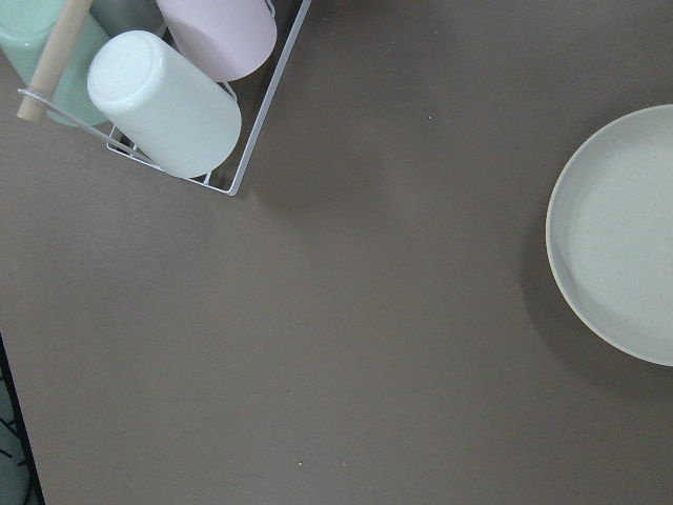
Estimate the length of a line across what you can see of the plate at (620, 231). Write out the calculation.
Physical size: about 17.0 cm
Edges: (609, 123), (609, 343)
Size in pixels = 343 - 123 = 220 px
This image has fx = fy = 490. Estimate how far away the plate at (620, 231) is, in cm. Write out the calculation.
Depth = focal length * physical size / size in pixels = 490 * 17.0 / 220 = 37.9 cm
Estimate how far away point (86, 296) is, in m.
0.456
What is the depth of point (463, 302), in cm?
40.8
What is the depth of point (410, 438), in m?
0.406
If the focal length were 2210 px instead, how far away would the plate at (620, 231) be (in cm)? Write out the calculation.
Depth = focal length * physical size / size in pixels = 2210 * 17.0 / 220 = 170.8 cm
